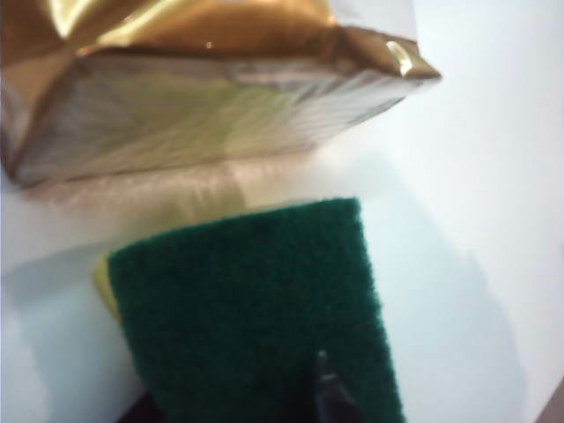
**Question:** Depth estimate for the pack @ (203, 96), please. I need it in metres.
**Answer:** 0.077

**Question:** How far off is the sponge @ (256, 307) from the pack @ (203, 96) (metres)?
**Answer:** 0.046

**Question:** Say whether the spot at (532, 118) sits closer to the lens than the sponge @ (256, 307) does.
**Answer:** No.

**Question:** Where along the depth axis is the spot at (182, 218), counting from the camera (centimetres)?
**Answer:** 11.2

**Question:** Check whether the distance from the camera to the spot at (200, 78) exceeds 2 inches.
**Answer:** Yes.

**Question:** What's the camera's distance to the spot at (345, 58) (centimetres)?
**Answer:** 8.2

